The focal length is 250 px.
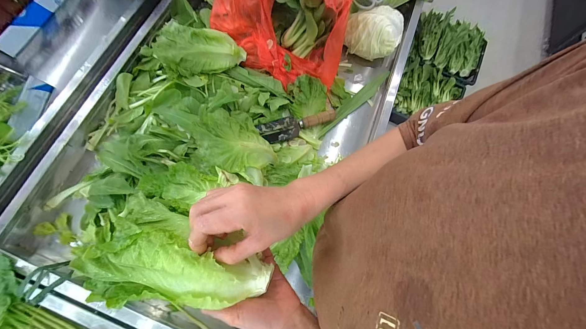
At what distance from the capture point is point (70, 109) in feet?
2.124

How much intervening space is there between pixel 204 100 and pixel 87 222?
1.361ft

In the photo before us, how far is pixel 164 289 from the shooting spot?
0.917ft

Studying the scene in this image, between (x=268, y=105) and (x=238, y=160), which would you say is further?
(x=268, y=105)

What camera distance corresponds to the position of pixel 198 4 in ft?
2.786

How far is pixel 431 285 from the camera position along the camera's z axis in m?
0.215

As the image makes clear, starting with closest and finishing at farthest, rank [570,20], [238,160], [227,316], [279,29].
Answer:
[227,316]
[238,160]
[279,29]
[570,20]

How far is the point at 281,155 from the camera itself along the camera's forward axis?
0.659m

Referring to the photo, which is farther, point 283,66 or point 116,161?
point 283,66

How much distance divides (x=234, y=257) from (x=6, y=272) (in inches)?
23.20

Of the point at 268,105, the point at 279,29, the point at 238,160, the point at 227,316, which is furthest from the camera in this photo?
the point at 279,29

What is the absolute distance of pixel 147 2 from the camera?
798 millimetres

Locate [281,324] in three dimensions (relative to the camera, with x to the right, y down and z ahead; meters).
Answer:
(-0.014, 0.200, 0.307)

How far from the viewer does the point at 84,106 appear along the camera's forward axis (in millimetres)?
655

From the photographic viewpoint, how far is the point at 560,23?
1.257 meters

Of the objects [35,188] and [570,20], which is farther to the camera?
[570,20]

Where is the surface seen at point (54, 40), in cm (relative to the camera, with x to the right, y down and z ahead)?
(-75.4, -39.2, 77.9)

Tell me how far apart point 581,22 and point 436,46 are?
0.639m

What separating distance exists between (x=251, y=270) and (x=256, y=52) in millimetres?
634

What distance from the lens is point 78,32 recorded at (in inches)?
31.43

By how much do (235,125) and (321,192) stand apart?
39.2cm

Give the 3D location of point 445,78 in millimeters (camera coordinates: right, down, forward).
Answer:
(951, -534, 1537)

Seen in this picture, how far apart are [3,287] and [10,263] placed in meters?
0.051
